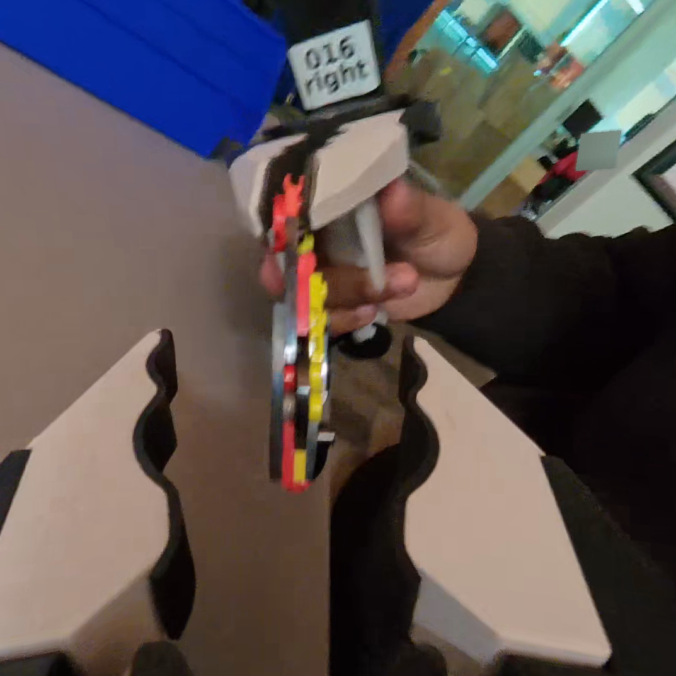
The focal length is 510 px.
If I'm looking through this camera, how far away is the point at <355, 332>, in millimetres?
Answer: about 279 millimetres
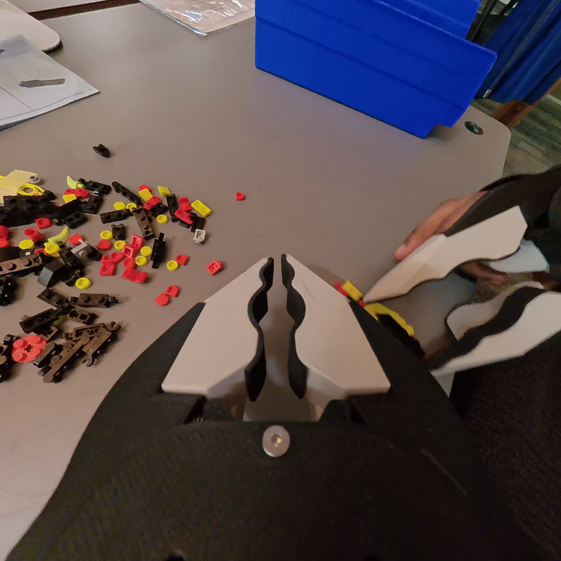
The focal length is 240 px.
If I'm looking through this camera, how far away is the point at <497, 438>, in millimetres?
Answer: about 148 millimetres
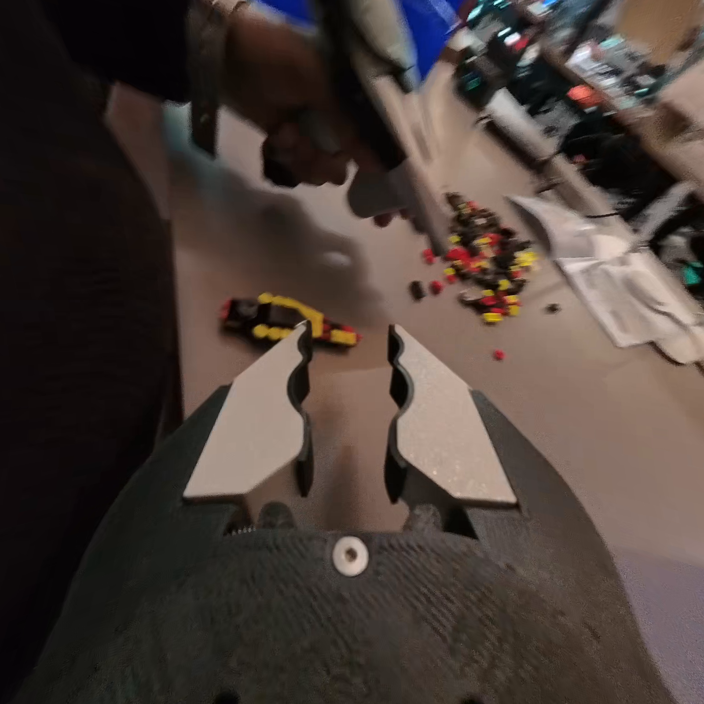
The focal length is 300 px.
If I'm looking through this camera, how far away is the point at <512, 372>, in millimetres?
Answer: about 253 millimetres
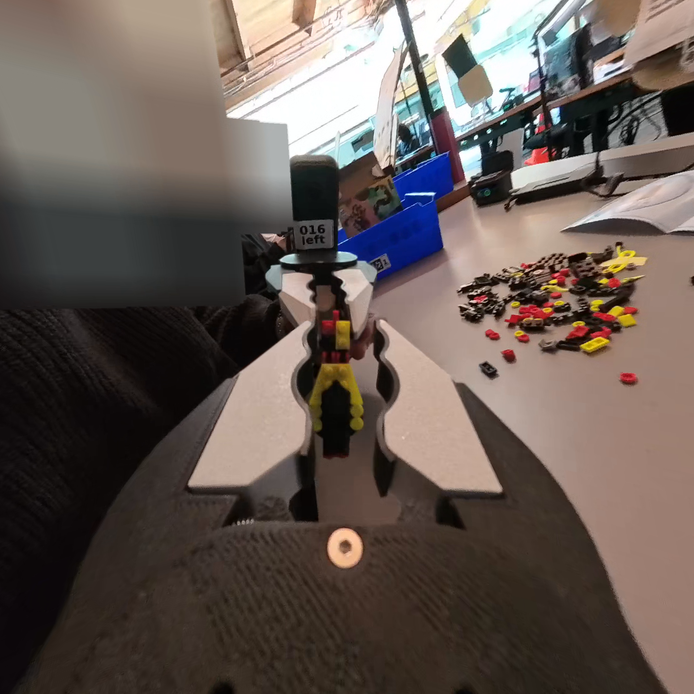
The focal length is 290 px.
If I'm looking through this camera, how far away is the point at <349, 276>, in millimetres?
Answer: about 232 millimetres
